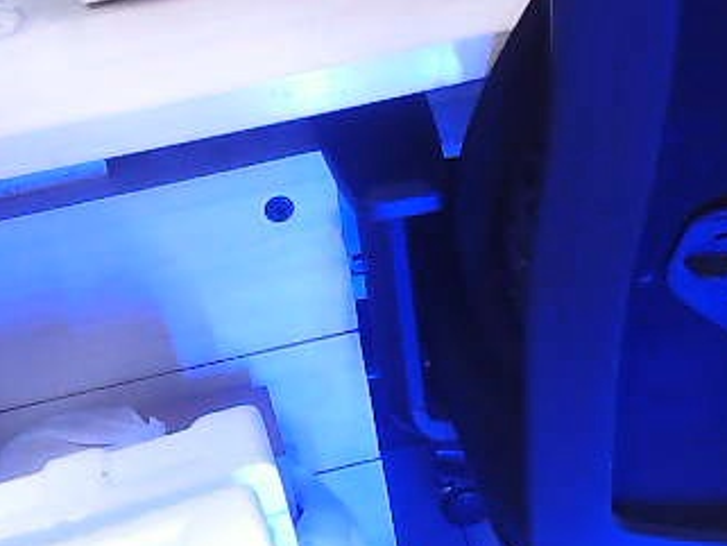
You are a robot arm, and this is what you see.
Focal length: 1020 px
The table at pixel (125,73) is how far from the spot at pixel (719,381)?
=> Estimated: 38.0 centimetres.
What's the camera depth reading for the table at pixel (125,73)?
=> About 57.0 centimetres from the camera.
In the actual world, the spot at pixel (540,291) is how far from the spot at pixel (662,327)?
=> Best guess: 9.3 centimetres.
